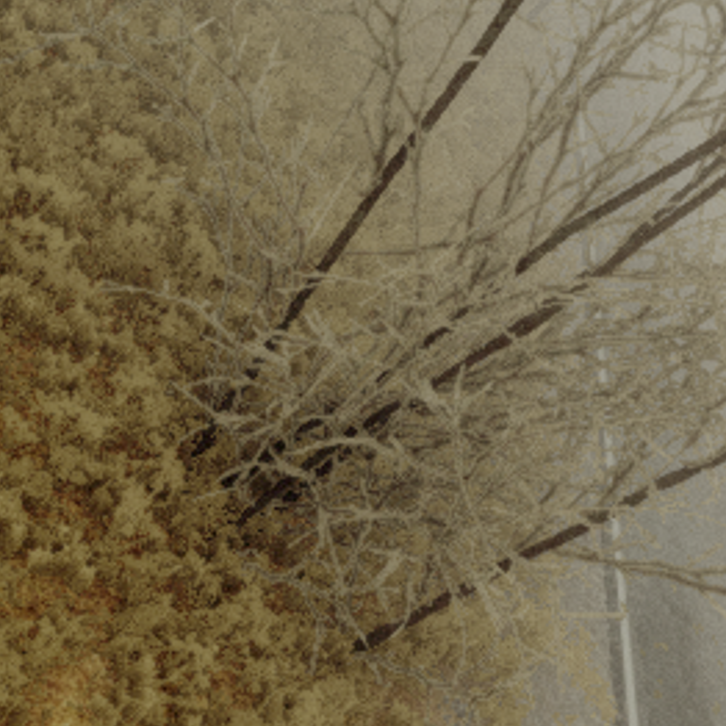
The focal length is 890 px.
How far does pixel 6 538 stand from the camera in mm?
6256

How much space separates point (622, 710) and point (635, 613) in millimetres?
1848

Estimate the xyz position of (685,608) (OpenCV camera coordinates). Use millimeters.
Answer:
(5076, 3914, 13463)

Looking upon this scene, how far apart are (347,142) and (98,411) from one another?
704cm

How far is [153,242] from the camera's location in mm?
8957

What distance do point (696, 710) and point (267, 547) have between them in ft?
24.6

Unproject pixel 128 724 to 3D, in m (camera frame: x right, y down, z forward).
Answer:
(-1.72, 2.68, 6.19)

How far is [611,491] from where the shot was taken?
661 centimetres

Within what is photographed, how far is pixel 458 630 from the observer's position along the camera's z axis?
9194 millimetres

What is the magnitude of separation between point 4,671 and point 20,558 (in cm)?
123

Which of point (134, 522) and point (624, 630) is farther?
point (624, 630)

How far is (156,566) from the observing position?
6.74m

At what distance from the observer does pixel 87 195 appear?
8.94m

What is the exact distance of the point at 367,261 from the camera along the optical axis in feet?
40.2

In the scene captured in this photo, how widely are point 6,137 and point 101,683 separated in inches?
201

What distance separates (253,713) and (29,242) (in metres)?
4.42

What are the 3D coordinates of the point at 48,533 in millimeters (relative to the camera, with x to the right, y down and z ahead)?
(-2275, 1268, 6307)

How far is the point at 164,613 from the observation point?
6542 mm

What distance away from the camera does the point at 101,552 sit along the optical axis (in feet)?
22.1
